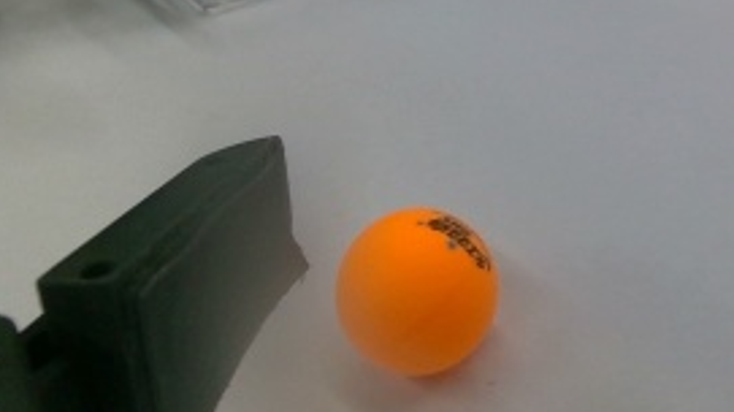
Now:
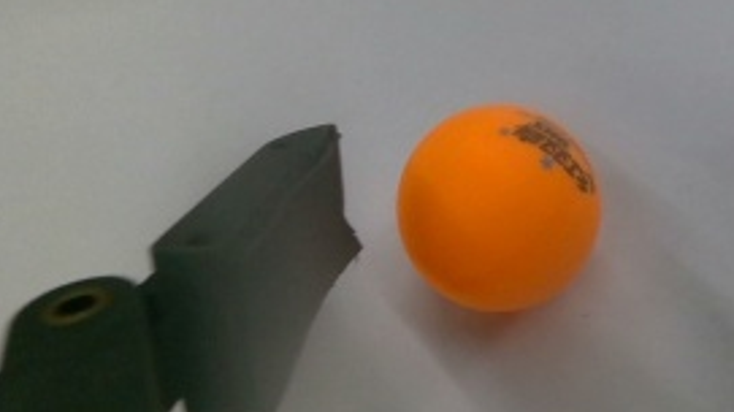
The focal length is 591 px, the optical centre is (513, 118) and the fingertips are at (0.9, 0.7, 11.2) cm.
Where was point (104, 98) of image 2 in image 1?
[70, 226]
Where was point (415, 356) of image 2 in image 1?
out of view
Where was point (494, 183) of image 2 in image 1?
[410, 261]
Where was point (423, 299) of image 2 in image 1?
[353, 373]
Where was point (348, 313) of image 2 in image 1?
[283, 384]
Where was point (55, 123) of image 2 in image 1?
[21, 248]
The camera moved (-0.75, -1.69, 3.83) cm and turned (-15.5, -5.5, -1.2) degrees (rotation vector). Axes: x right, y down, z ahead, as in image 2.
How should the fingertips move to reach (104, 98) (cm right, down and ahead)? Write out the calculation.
Match in image 1: (70, 226)
Lens distortion: small
Corrected for the turn = (70, 226) rotated by (15.5, 5.5, 1.2) degrees = (156, 55)
Shift in x = 156 - 104 = 52 px
Pixels from centre = 156 - 513 = -357 px
Depth = (focal length · move right - pixels from centre · move ahead) / shift = (591 · (-0.75) - (-357) · 3.83) / 52 = (-443.25 - (-1367.31)) / 52 = 924.06 / 52 = 17.8 cm
Right of the camera ≈ -12.5 cm
Down from the camera ≈ -0.6 cm
From the fingertips = (right, down, depth) - fingertips = (-12.5, -0.6, 17.8) - (0.9, 0.7, 11.2) = (-13.4, -1.3, 6.6) cm
Between the fingers? no
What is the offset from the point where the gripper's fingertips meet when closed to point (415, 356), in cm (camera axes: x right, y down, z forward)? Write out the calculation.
Match in image 1: out of view, so can't triangulate
Depth ≈ 12.3 cm
Right of the camera = (x - centre x) · depth / focal length = (415 - 513) · 12.3 / 591 = -2.0 cm
Down from the camera = (y - centre y) · depth / focal length = (356 - 118) · 12.3 / 591 = 5.0 cm
From the fingertips = (right, down, depth) - fingertips = (-2.0, 5.0, 12.3) - (0.9, 0.7, 11.2) = (-2.9, 4.3, 1.1) cm
Between the fingers? no
